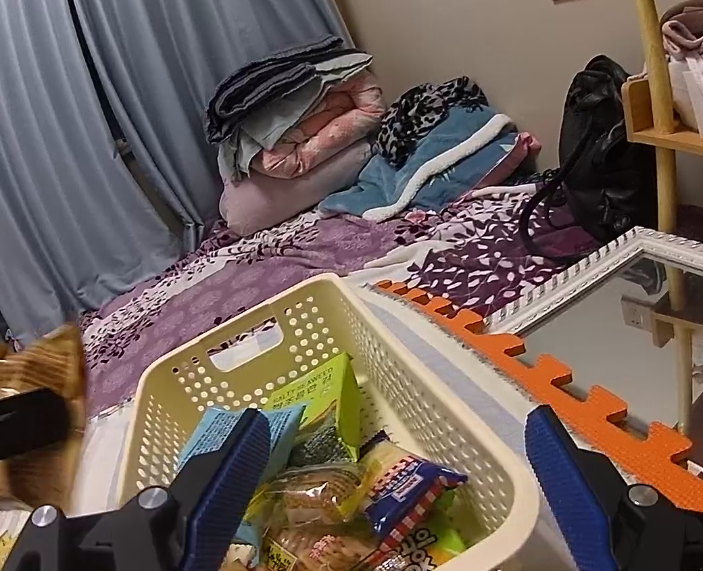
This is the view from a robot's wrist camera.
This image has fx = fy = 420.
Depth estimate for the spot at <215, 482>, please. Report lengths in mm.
Approximately 81 mm.
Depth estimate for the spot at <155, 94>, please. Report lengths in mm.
Approximately 1329 mm.
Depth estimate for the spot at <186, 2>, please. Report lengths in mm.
Approximately 1283 mm.
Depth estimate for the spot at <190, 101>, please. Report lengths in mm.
Approximately 1455 mm.
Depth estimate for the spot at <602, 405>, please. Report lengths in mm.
Approximately 246 mm.
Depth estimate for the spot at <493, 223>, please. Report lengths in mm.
Approximately 803 mm.
